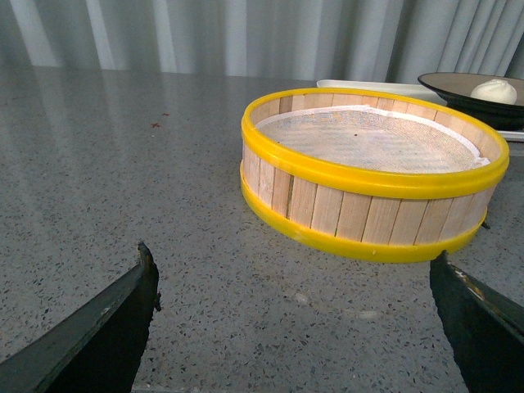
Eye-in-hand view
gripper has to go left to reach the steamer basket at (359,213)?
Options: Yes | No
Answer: No
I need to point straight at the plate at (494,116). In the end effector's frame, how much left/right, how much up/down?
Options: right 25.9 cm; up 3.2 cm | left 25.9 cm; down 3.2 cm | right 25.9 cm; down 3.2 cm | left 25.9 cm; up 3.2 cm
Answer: right 25.9 cm; down 3.2 cm
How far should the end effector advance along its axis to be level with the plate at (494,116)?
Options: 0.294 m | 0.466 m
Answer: 0.294 m
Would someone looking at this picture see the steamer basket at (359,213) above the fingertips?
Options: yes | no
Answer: yes
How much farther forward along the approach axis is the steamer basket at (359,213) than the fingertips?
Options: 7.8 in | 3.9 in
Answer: 3.9 in
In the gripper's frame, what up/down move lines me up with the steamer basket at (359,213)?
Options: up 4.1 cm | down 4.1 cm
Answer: down 4.1 cm
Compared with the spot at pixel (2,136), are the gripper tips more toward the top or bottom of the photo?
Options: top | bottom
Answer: bottom
